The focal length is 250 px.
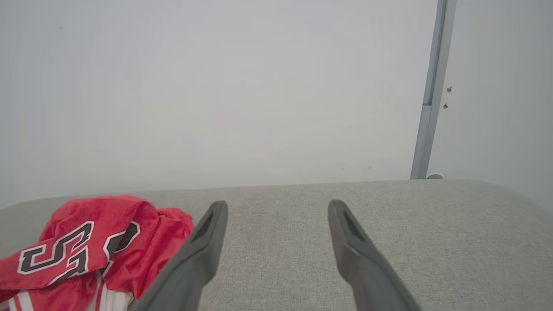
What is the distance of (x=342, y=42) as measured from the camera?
53.1 centimetres

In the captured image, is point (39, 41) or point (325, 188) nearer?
point (325, 188)

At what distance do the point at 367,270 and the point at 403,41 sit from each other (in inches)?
22.82

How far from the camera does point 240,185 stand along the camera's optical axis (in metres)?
0.667

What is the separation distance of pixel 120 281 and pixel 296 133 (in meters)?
0.457

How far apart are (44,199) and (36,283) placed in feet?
1.468

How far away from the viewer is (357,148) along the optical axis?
2.021ft

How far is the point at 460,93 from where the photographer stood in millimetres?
616

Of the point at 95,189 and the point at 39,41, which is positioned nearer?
the point at 39,41

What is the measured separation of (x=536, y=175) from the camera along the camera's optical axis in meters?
0.686

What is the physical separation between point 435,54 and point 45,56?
90.5cm

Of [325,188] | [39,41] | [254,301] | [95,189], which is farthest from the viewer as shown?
[95,189]

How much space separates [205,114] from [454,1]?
1.982 ft

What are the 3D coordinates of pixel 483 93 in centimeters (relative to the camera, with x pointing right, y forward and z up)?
(50.7, 61.2, 15.3)

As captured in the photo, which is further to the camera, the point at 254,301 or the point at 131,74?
the point at 131,74

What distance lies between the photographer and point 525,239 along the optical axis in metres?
0.300

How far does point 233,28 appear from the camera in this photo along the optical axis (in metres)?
0.529

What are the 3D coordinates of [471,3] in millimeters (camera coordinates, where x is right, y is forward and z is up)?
(420, 538, 328)

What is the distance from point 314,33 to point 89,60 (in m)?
0.510

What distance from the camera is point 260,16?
20.43 inches

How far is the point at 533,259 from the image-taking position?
0.270 metres

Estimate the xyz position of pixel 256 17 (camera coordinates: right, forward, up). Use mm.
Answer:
(-41, 520, 283)

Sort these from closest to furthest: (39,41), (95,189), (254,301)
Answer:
(254,301), (39,41), (95,189)
